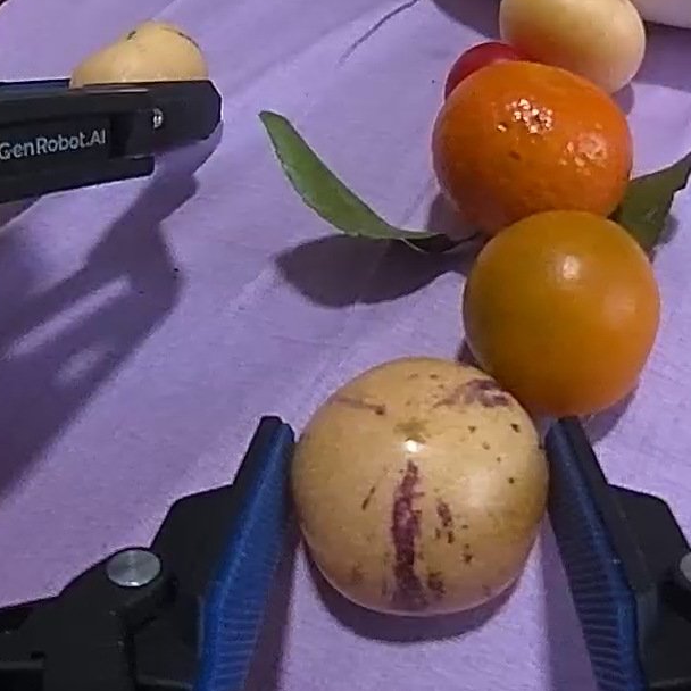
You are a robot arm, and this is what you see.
Q1. If you cropped rows off the top of the photo one at a time, which of the speckled yellow fruit at (417, 482) or the large orange at (525, 139) would disappear first?
A1. The large orange.

Q2. A curtain is raised over the photo from its bottom edge. Which of the speckled yellow fruit at (417, 482) or the large orange at (525, 139) gets covered first?
A2. The speckled yellow fruit.

Q3. To hold on to the large orange at (525, 139) for as long as possible while panning, which way should the camera go, right or left?
A3. Right.

Q4. Is the large orange at (525, 139) more or less of a hazard to an arm working on the left side of the view than to one on the right?
A4. Less.

